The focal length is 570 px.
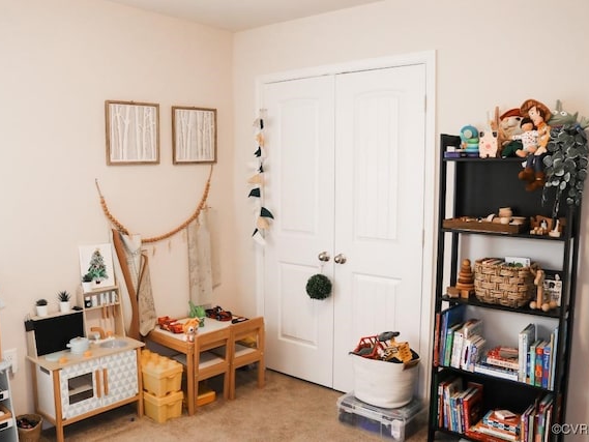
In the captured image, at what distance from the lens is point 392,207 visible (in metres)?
3.36

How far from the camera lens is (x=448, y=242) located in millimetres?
3152

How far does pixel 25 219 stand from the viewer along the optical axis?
306cm

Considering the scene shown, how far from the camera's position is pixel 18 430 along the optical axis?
2893 mm

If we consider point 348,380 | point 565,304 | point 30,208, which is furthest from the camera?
point 348,380

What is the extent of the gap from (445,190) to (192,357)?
1726mm

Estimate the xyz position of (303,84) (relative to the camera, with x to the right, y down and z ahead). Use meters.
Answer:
(0.06, -0.89, 3.72)

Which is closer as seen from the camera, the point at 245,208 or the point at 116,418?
the point at 116,418

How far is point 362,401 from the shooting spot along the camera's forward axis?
10.6ft

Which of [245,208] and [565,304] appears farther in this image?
[245,208]

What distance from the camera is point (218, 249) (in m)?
4.09

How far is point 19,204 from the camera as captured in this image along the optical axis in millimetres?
3029

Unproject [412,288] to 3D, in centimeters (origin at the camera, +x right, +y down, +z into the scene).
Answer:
(68, 39, 332)

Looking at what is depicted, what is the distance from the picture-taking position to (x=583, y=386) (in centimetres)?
280

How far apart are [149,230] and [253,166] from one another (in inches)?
33.6

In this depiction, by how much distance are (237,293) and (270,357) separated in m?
0.54

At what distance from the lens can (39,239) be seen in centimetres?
312

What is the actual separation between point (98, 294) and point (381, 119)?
195 cm

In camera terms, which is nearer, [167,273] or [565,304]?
[565,304]

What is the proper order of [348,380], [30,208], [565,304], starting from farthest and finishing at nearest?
1. [348,380]
2. [30,208]
3. [565,304]

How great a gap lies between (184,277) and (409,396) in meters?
1.66

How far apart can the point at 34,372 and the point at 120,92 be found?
1.67 metres

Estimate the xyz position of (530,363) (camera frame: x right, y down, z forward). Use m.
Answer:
(1.08, 0.66, 2.64)
